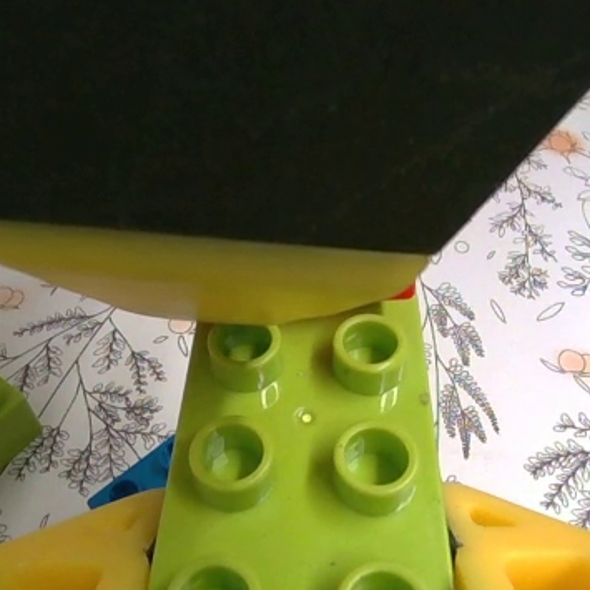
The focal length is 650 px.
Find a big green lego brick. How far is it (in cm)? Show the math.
Location: (303, 562)
Edges: (167, 491), (441, 491)
Size in the image = 441 - 167 = 274 px
Real size ≈ 3.1 cm
Depth = focal length * real size / size in the image = 650 * 3.1 / 274 = 7.4 cm
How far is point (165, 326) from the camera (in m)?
0.23
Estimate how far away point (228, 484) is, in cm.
6.9
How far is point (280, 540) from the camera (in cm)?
6.8
